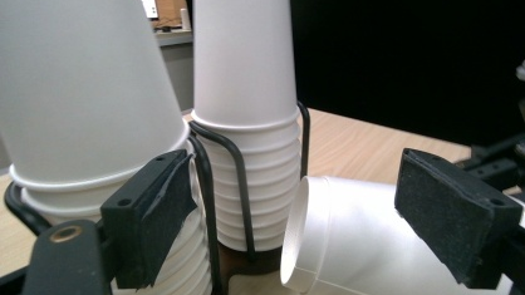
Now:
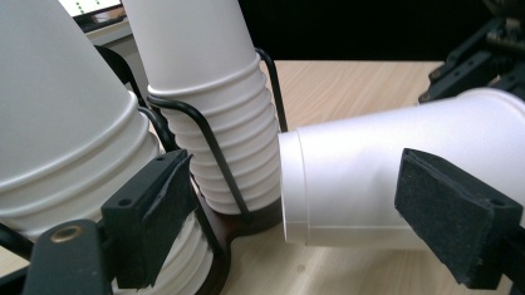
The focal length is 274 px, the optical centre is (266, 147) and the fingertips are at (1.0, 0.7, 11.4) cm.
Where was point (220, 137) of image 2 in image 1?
[249, 175]
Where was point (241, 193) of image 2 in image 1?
[253, 232]
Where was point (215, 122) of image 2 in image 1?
[249, 161]
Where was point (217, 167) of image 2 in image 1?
[239, 203]
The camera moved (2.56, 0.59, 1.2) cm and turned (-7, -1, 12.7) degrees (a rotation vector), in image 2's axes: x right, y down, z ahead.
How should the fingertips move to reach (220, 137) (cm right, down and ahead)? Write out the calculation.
Same point in image 1: (249, 175)
Lens distortion: small
With the camera's turn undone = (249, 175) rotated by (7, 1, -12.7) degrees = (257, 144)
Shift in x = 257 - 220 = 37 px
Pixels from centre = 257 - 266 = -9 px
Depth = (focal length * move right - pixels from centre * move ahead) / shift = (274 * 2.56 - (-9) * 1.2) / 37 = (701.44 - (-10.8)) / 37 = 712.24 / 37 = 19.2 cm
Right of the camera = (x - centre x) * depth / focal length = (220 - 266) * 19.2 / 274 = -3.2 cm
Down from the camera = (y - centre y) * depth / focal length = (137 - 147) * 19.2 / 274 = -0.7 cm
Offset = (right, down, depth) - fingertips = (-3.2, -0.7, 19.2) - (1.0, 0.7, 11.4) = (-4.2, -1.4, 7.8) cm
If I closed now, would that point be between the fingertips? no
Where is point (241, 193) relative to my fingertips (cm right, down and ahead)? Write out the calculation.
Same point in image 1: (253, 232)
Lens distortion: small
With the camera's turn undone = (253, 232) rotated by (7, 1, -12.7) degrees = (273, 197)
Shift in x = 273 - 241 = 32 px
Pixels from centre = 273 - 266 = 7 px
Depth = (focal length * move right - pixels from centre * move ahead) / shift = (274 * 2.56 - 7 * 1.2) / 32 = (701.44 - 8.4) / 32 = 693.04 / 32 = 21.7 cm
Right of the camera = (x - centre x) * depth / focal length = (241 - 266) * 21.7 / 274 = -2.0 cm
Down from the camera = (y - centre y) * depth / focal length = (193 - 147) * 21.7 / 274 = 3.6 cm
Offset = (right, down, depth) - fingertips = (-2.0, 3.6, 21.7) - (1.0, 0.7, 11.4) = (-3.0, 2.9, 10.3) cm
If I closed now, would that point be between the fingertips? no
